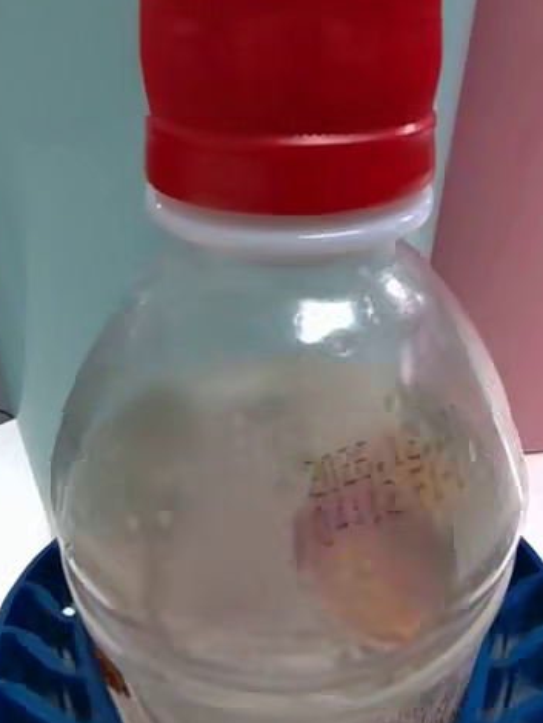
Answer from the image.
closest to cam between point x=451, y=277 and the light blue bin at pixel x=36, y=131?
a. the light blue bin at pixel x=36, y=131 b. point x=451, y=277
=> a.
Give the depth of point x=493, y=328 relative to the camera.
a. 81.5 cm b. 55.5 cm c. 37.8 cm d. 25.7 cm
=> d.
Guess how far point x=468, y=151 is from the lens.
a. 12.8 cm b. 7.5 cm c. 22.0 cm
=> c.
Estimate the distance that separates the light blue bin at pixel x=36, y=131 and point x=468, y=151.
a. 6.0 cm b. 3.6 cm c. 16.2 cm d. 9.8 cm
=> c.
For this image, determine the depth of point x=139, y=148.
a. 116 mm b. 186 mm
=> a.
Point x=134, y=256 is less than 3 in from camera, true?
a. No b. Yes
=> a.
